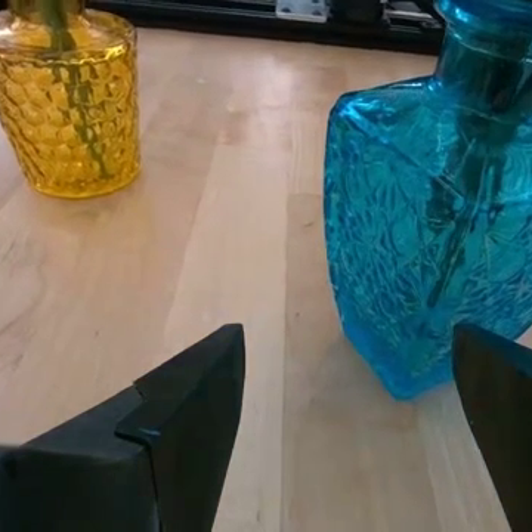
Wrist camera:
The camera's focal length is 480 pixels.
[request] Does `assert z(the yellow vase @ (59, 96)) <= z(the blue vase @ (479, 222))` pass, with z the distance along the camera's optical axis? Return JSON.
[reply] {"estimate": "no"}
[request] If the robot pushed the blue vase @ (479, 222) sideways toward the yellow vase @ (59, 96), would it push to the right or left, as seen by the camera? Return JSON.
[reply] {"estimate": "left"}
[request] In which direction, leftward or rightward from the camera, would a sideways sweep of the blue vase @ (479, 222) bring it into contact with the yellow vase @ (59, 96)? Return JSON.
[reply] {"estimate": "leftward"}
